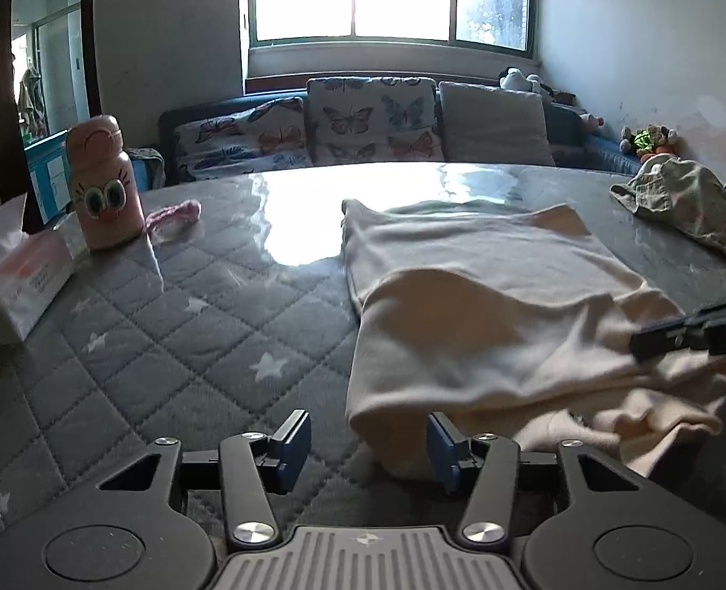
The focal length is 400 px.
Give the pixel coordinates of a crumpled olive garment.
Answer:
(684, 201)

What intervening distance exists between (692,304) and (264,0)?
2.841 meters

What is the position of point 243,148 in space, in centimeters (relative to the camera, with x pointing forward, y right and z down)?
(157.8, -51.8, -64.0)

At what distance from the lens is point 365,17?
2.242 metres

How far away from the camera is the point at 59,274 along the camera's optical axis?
31.6 centimetres

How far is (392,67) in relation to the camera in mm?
2329

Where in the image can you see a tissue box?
[17, 285]

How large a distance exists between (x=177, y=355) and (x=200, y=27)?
1.996 meters

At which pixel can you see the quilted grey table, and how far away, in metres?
[180, 334], 0.262 metres

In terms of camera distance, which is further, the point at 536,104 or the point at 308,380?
the point at 536,104

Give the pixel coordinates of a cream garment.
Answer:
[478, 290]

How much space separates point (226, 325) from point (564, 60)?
296.0 cm

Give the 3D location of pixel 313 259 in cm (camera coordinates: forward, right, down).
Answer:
(35.0, -4.4, -3.2)

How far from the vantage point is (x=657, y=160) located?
531 mm

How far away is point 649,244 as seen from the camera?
407 millimetres

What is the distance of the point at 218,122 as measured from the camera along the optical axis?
159.0cm

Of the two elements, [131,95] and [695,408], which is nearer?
[695,408]

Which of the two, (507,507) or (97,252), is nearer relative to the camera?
(507,507)

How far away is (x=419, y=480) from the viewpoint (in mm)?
164

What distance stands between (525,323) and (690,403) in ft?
0.428

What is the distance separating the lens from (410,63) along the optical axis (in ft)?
7.671
